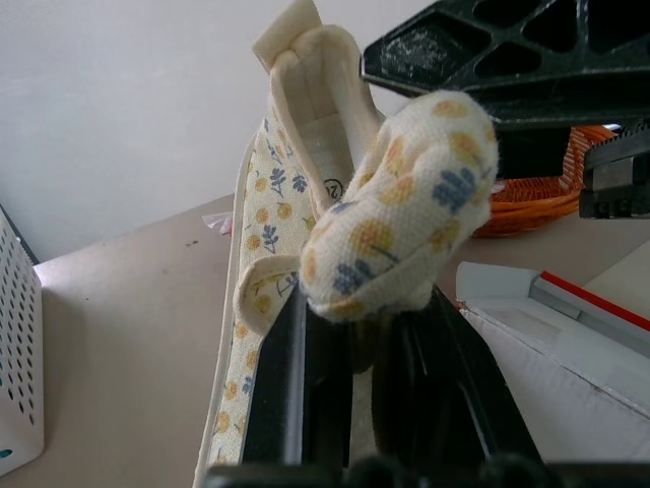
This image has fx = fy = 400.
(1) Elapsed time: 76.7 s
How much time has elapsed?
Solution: 76.7 seconds
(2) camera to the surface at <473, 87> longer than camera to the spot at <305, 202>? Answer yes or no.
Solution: no
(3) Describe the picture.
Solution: A black gripper holds part of a cream fabric item with a yellow and blue floral print above a table, with an orange basket, a white box and a white perforated container nearby.
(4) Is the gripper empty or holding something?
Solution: It is holding part of a patterned fabric item.
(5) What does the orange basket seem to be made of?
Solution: It looks like woven wicker.
